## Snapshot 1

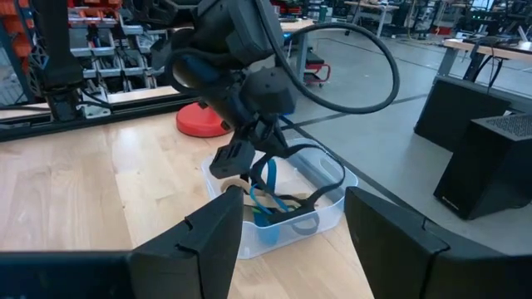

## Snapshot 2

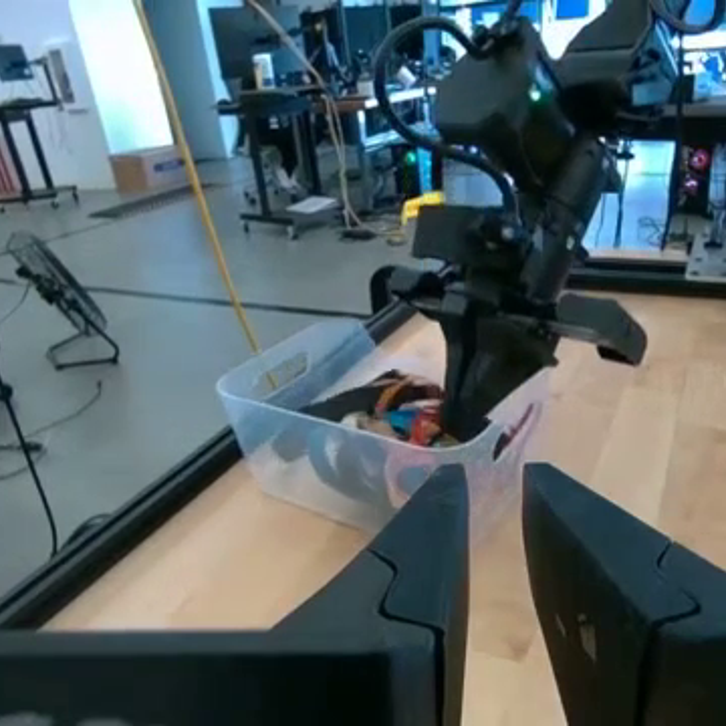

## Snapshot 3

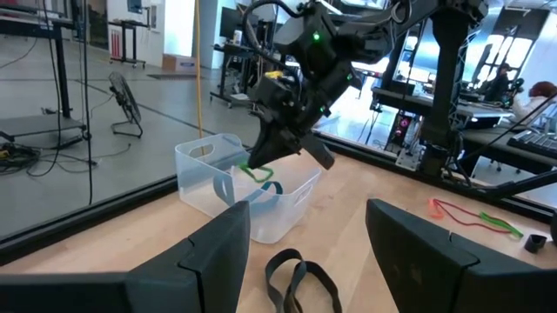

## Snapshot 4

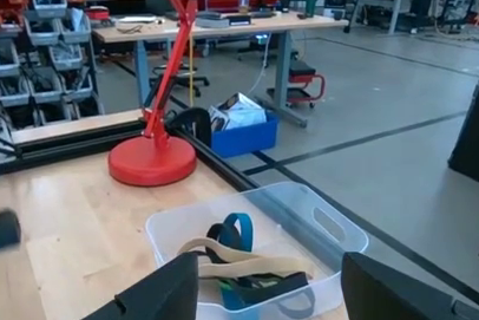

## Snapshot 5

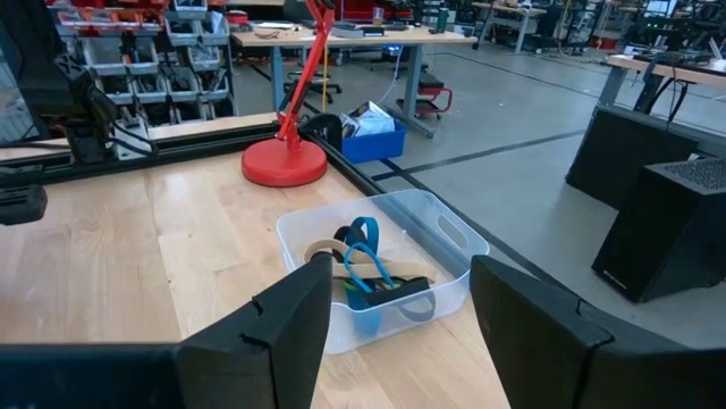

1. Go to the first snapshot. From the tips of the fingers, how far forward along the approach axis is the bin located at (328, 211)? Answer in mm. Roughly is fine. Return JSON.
{"result_mm": 219}
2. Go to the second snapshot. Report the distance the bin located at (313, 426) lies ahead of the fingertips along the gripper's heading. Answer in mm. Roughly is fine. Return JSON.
{"result_mm": 233}
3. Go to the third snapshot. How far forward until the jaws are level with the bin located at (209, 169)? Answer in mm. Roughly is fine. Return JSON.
{"result_mm": 240}
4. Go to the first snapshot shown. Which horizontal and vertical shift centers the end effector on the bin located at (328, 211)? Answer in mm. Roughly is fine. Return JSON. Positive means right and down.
{"right_mm": 73, "down_mm": 151}
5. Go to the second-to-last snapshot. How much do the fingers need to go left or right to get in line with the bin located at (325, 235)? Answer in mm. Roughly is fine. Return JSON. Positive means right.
{"right_mm": 96}
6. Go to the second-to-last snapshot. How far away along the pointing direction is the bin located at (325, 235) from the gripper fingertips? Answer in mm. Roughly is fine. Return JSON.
{"result_mm": 302}
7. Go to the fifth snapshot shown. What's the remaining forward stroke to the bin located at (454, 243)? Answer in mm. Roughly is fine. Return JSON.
{"result_mm": 292}
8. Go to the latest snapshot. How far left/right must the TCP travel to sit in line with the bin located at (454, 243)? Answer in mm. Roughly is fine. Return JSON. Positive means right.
{"right_mm": 94}
